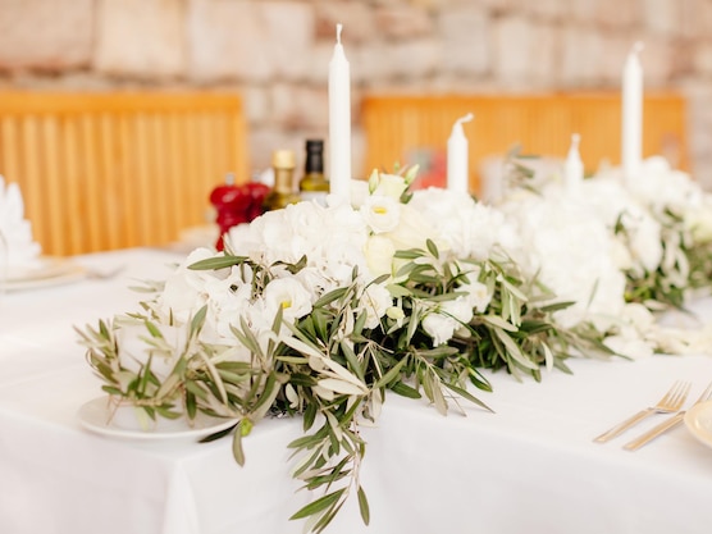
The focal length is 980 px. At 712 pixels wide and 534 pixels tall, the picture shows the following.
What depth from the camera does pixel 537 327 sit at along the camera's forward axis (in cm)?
109

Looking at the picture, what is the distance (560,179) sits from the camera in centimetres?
164

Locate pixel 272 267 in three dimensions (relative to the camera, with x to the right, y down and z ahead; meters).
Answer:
(-0.08, 0.00, 0.95)

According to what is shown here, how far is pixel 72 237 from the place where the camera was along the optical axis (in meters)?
2.74

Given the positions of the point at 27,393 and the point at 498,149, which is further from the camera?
the point at 498,149

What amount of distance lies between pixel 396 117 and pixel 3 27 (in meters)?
1.58

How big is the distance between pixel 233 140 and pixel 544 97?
1.76 m

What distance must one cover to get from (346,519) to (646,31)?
4.58 metres

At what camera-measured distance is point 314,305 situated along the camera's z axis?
920 mm

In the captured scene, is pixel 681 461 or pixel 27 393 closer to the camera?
pixel 681 461

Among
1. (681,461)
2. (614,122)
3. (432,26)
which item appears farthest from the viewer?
(614,122)

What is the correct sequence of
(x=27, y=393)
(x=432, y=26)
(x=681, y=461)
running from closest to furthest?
(x=681, y=461)
(x=27, y=393)
(x=432, y=26)

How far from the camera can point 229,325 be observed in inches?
35.3

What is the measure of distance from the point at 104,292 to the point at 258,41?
1812 mm

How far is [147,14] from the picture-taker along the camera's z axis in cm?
285

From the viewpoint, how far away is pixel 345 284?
37.1 inches

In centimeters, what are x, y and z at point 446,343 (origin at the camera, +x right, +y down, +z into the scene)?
(9, 8, 102)

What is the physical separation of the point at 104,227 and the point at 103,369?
204cm

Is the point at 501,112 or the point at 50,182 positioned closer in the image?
the point at 50,182

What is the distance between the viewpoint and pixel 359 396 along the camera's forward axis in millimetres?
898

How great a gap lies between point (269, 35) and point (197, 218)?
68cm

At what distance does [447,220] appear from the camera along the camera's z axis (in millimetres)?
1059

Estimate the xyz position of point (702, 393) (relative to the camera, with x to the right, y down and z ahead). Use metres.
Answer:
(0.35, 0.13, 1.00)
